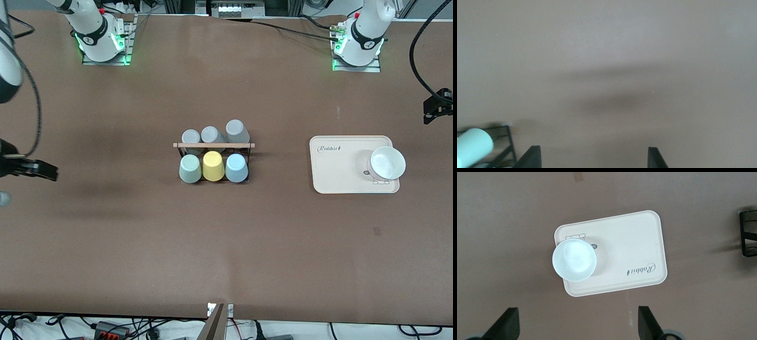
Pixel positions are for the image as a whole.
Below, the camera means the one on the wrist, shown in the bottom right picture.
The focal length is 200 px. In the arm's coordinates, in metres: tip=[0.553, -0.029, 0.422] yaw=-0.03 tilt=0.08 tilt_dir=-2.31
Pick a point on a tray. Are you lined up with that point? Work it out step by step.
Tray: at (632, 247)
Spot straight below the gripper: (596, 234)
Error right in the picture ~ 0.104 m
Error up in the picture ~ -0.042 m
Picture right, in the arm's axes = (cos(yaw), sin(yaw)) = (cos(-0.03), sin(-0.03)) = (1.000, -0.030)
Picture up, in the arm's axes = (-sin(yaw), cos(yaw)) = (0.030, 1.000)
Move = error right * picture right + error up * picture up = 0.104 * (1.000, -0.030) + (-0.042) * (0.030, 1.000) = (0.103, -0.045) m
New position = tip + move = (0.553, -0.029) + (0.103, -0.045) = (0.656, -0.074) m
Length of the move = sqrt(0.103**2 + (-0.045)**2) = 0.112 m
Lined up (within 0.02 m)? 0.112 >= 0.02, so no
